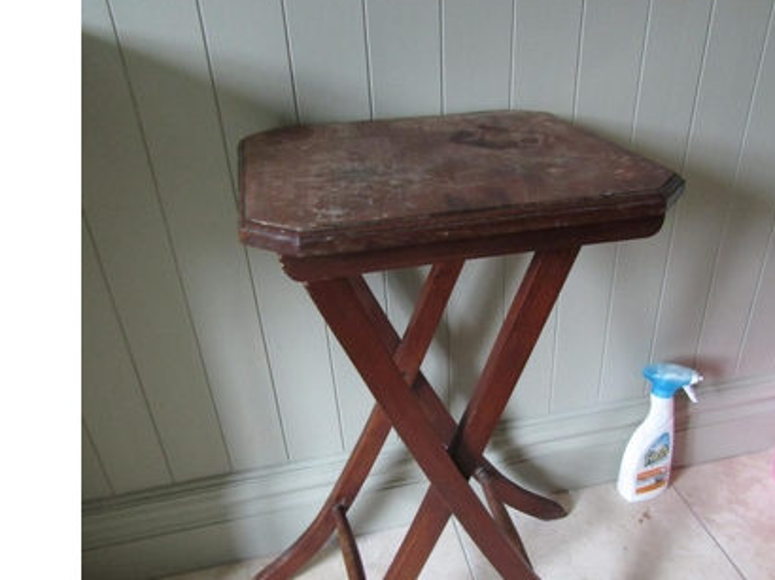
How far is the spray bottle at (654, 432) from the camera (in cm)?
130.9
